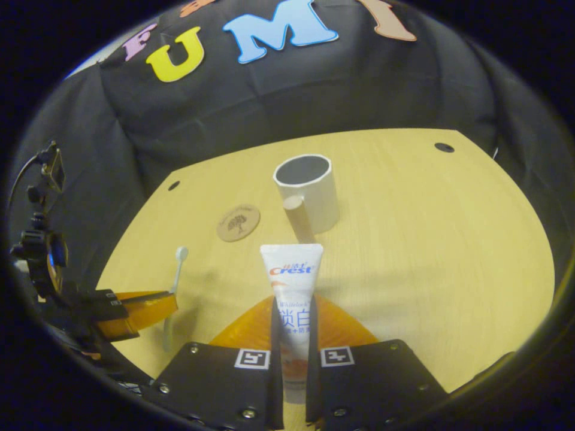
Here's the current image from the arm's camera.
Out of the wrinkled black cloth wall located at x=292, y=96 and point x=220, y=253, the one further from the camera is the wrinkled black cloth wall located at x=292, y=96.
The coaster located at x=238, y=222 lies at roughly 34 cm from the camera.
Measured point to point, the wrinkled black cloth wall located at x=292, y=96 and the coaster located at x=238, y=222 are 49 cm apart.
